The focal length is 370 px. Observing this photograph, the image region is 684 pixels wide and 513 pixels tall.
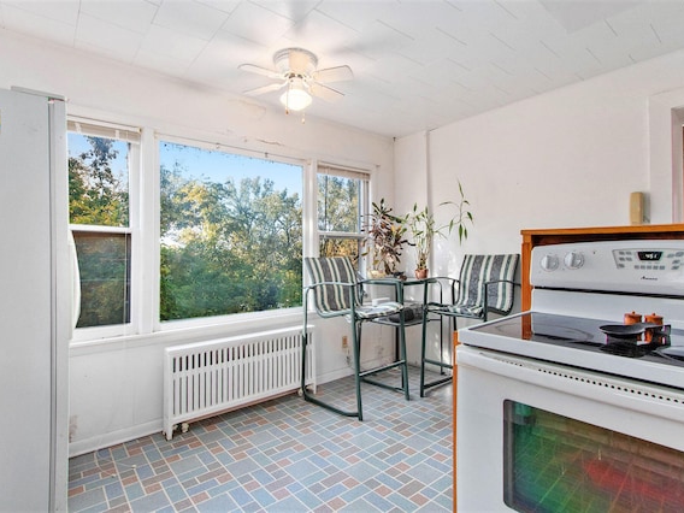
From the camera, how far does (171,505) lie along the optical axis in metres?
1.71

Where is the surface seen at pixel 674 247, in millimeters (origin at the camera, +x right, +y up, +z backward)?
(1034, 28, -1139)

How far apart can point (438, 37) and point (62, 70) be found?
85.0 inches

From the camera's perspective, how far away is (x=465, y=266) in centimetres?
320

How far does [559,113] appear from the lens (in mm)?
2738

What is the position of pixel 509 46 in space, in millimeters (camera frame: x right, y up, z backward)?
(985, 1230, -2153)

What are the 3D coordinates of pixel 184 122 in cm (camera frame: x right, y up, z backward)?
(-110, 94, -258)

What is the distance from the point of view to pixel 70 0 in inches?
68.3

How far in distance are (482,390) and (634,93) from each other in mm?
2518

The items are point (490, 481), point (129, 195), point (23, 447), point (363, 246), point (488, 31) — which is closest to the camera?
point (490, 481)

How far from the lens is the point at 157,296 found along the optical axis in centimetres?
247

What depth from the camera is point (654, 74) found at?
231cm

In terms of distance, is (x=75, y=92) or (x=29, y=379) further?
(x=75, y=92)

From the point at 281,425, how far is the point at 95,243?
5.49ft

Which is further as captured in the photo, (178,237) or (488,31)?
(178,237)

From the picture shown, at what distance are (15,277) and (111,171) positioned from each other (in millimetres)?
1292

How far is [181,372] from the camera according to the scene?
2371 mm

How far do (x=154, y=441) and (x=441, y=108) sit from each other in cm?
323

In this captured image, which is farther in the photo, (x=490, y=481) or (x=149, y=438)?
(x=149, y=438)

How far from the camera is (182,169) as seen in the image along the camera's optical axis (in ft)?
8.80

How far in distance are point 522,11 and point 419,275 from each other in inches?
84.1

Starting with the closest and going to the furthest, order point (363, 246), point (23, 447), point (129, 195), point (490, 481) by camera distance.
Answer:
1. point (490, 481)
2. point (23, 447)
3. point (129, 195)
4. point (363, 246)

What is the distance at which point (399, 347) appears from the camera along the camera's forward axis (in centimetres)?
384
